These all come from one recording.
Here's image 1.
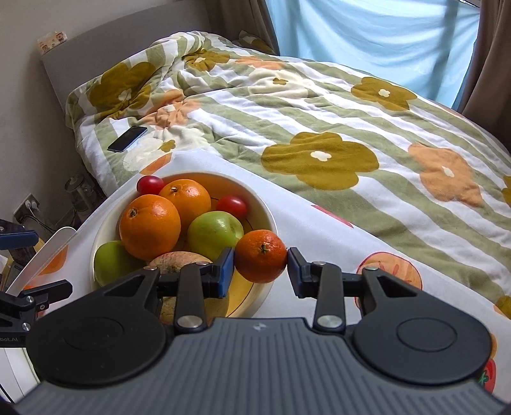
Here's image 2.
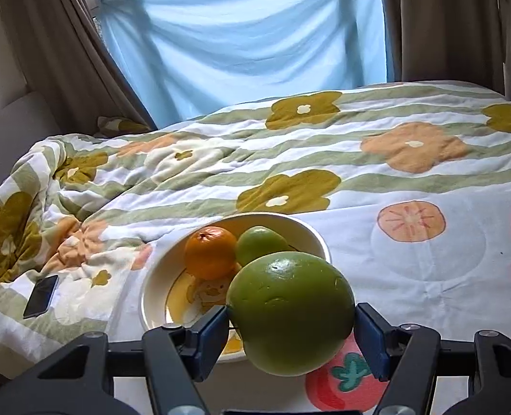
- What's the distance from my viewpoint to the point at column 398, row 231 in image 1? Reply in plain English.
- I'd say 44.9 centimeters.
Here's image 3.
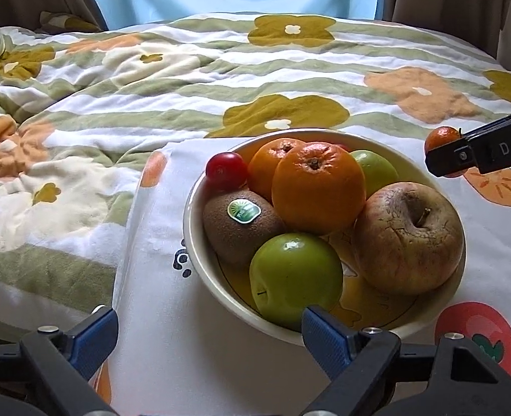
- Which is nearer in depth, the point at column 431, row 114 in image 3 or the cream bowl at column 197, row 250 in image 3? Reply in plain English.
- It's the cream bowl at column 197, row 250 in image 3.
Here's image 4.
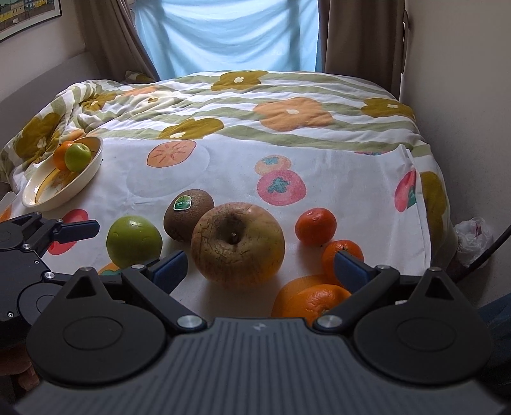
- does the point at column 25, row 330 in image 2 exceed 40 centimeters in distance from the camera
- Yes.
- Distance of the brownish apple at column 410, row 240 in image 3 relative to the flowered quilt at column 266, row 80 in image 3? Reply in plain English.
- It's about 73.6 centimeters.
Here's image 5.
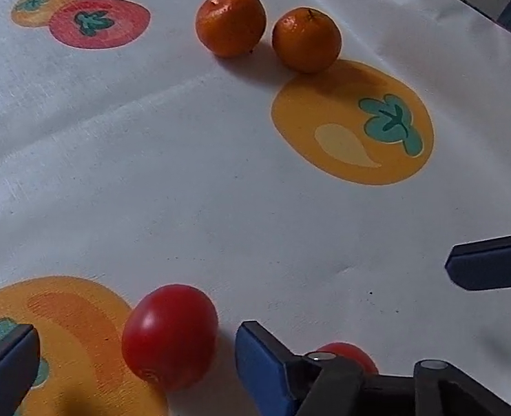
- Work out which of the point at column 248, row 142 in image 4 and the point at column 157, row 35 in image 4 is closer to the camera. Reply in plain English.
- The point at column 248, row 142 in image 4 sits closer.
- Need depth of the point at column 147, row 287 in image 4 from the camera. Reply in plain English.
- I'd estimate 7.3 centimeters.
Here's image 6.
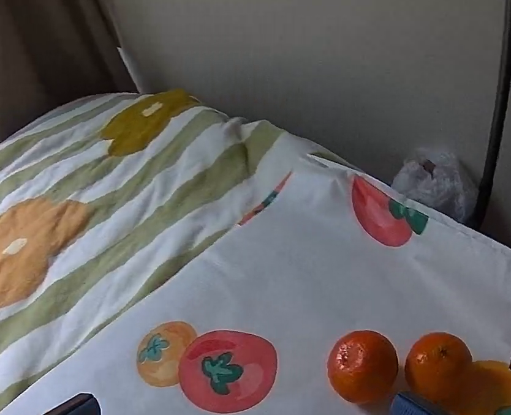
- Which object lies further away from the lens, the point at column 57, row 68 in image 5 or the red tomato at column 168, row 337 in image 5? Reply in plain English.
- I'd go with the point at column 57, row 68 in image 5.
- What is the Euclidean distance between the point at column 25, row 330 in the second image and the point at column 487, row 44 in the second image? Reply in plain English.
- Straight line: 189.4 centimeters.
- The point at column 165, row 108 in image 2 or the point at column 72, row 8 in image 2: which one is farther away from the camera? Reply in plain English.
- It would be the point at column 165, row 108 in image 2.
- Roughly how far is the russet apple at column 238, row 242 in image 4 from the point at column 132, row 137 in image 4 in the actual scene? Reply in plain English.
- ~86.4 centimeters
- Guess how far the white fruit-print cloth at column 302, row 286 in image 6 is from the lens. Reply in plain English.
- 29.9 centimeters, roughly.
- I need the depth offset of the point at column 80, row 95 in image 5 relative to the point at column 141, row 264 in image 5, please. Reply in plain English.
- 5.3 centimeters farther.
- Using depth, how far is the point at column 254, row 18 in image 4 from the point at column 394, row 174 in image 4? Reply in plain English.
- 147.0 centimeters or so.
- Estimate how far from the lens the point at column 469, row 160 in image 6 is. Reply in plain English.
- 76.2 centimeters.
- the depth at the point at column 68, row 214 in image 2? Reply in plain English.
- Somewhere near 102.2 centimeters.
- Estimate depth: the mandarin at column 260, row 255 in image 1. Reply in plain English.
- I'd estimate 13.5 centimeters.
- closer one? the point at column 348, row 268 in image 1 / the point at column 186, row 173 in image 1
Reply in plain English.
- The point at column 348, row 268 in image 1, it seems.
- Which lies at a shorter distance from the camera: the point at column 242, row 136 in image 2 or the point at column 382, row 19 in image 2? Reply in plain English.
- The point at column 242, row 136 in image 2 is the nearer one.
